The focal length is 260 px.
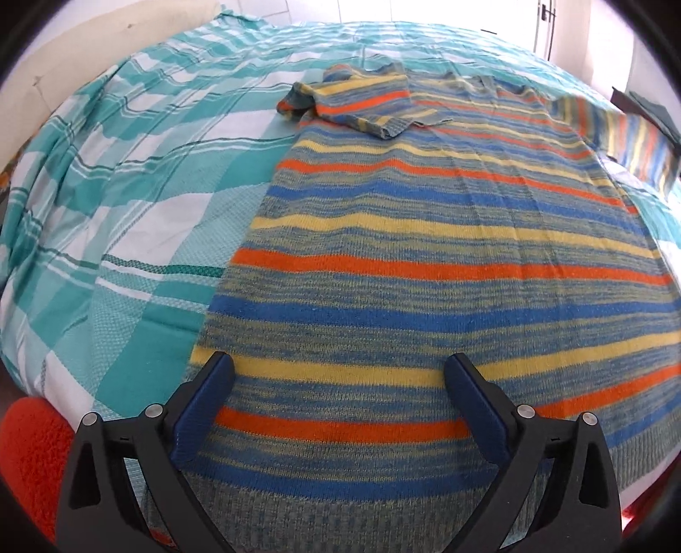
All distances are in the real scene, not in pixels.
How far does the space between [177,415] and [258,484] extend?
0.140 feet

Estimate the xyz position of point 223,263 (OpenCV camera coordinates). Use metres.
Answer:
(-0.064, -0.010, 0.138)

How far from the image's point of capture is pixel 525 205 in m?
0.136

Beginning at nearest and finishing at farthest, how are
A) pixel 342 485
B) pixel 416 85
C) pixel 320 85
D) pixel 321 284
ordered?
pixel 342 485
pixel 321 284
pixel 320 85
pixel 416 85

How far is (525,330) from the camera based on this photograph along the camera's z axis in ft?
0.314

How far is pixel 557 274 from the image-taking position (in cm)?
10.7

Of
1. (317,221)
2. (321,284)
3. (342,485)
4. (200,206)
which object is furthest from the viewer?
(200,206)

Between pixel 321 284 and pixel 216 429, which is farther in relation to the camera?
pixel 321 284

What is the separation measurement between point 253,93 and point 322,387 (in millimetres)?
411

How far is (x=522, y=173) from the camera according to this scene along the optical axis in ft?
0.506

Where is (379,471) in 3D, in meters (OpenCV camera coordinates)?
(0.016, 0.070, 0.077)

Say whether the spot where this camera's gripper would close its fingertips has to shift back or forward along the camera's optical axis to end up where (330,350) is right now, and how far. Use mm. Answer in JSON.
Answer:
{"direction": "back", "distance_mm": 25}

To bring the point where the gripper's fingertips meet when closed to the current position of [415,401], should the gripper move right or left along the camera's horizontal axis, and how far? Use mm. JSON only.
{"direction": "right", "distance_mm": 30}

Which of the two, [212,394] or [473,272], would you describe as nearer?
[212,394]

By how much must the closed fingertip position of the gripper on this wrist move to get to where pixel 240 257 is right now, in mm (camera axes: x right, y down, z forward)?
(-51, -48, 3)

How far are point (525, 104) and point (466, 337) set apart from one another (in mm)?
382

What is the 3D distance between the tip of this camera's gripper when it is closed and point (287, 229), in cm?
7.0

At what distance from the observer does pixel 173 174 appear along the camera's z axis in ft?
0.703

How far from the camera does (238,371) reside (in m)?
0.102

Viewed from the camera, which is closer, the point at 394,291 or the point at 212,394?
the point at 212,394

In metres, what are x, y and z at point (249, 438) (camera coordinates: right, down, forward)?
(-0.035, 0.062, 0.086)

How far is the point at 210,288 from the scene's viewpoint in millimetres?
130

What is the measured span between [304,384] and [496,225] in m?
0.132

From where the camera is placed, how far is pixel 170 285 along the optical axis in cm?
13.3

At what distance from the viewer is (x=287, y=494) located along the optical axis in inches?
2.88

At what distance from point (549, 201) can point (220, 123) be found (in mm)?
357

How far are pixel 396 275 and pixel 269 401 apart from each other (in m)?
0.079
